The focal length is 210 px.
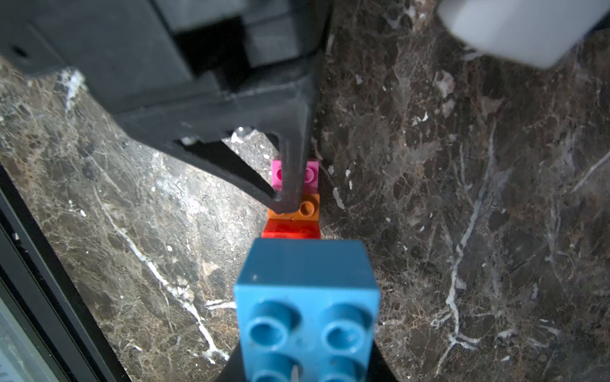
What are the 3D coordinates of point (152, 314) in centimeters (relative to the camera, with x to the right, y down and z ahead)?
(-14.1, 10.4, 20.1)

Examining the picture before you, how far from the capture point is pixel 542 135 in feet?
0.510

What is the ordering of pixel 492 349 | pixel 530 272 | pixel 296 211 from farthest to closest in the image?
1. pixel 492 349
2. pixel 530 272
3. pixel 296 211

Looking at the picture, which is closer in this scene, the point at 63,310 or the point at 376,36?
the point at 376,36

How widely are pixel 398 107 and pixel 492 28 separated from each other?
0.070 meters

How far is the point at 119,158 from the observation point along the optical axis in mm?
161

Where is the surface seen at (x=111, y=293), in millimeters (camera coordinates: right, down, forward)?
(-174, 82, 195)

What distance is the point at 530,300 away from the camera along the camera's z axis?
195 mm

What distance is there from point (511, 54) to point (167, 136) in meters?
0.208

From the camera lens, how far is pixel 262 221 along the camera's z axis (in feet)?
0.573

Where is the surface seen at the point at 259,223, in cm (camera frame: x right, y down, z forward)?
(-3.5, 2.1, 17.5)

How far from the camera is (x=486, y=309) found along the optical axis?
19.9 centimetres

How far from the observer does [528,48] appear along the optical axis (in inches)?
5.53

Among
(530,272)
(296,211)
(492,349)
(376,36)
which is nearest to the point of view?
(296,211)

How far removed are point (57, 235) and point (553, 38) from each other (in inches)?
15.43

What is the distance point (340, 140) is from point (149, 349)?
261 millimetres

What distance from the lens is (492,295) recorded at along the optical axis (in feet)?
0.637

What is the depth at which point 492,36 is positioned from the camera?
13.9 cm

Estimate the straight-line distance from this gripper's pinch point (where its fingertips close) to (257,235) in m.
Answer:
0.094

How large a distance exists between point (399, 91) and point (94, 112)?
216mm

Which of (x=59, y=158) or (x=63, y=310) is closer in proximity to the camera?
(x=59, y=158)

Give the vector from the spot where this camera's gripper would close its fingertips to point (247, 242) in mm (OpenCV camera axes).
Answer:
(-47, -15, 85)

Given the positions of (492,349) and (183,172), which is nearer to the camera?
(183,172)

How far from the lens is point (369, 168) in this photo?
0.163 meters

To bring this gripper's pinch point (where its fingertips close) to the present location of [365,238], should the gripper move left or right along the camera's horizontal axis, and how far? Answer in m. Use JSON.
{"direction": "right", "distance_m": 0.052}

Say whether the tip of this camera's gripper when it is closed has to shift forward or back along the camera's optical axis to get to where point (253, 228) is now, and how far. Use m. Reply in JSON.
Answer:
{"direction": "forward", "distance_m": 0.082}

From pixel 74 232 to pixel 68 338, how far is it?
113mm
